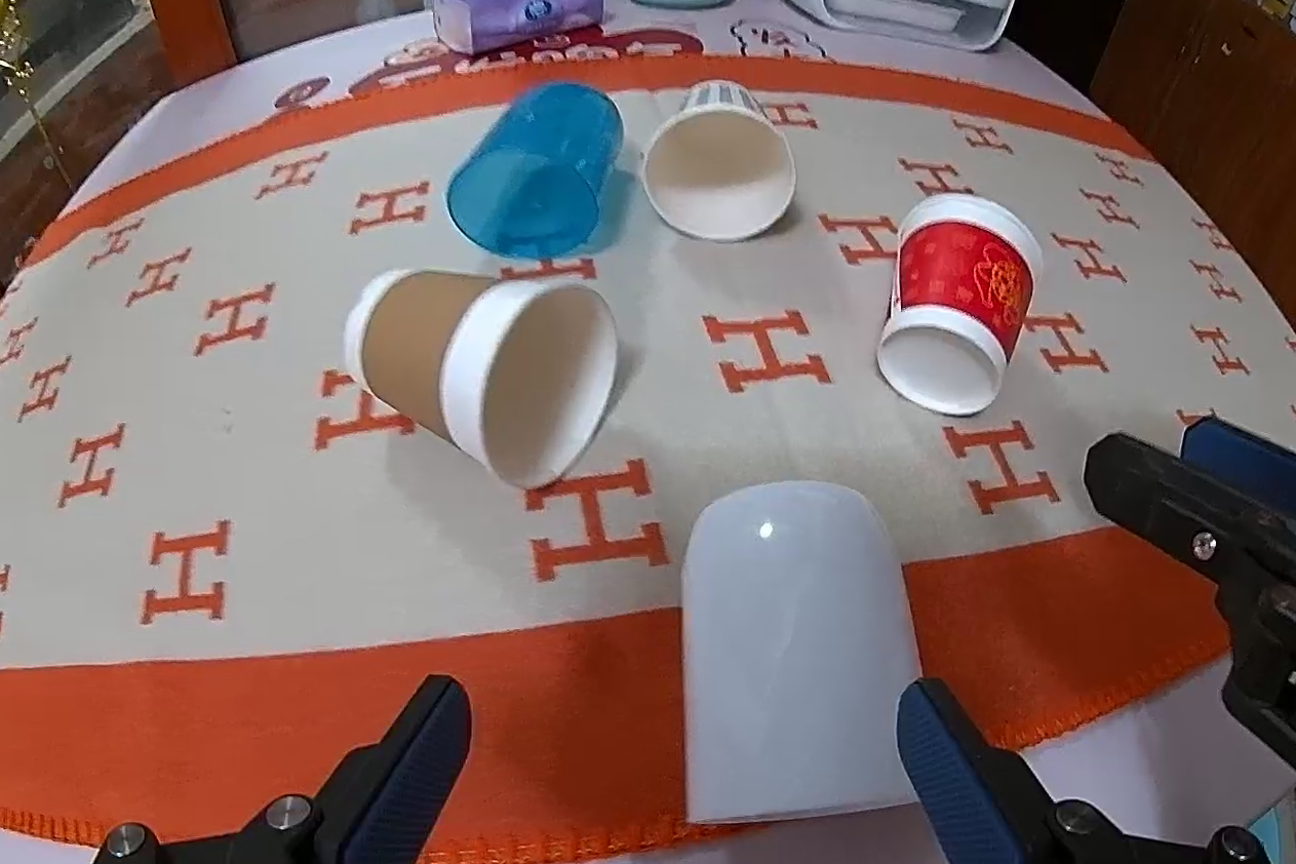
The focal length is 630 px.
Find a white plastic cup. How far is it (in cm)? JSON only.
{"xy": [798, 656], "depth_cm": 14.6}
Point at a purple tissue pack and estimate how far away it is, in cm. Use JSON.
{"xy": [521, 9], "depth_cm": 39.8}
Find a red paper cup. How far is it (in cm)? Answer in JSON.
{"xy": [963, 302], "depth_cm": 20.9}
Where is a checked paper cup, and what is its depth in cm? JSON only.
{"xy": [721, 168], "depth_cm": 27.0}
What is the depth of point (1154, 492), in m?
0.10
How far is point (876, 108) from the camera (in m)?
0.39
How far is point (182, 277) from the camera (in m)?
0.28
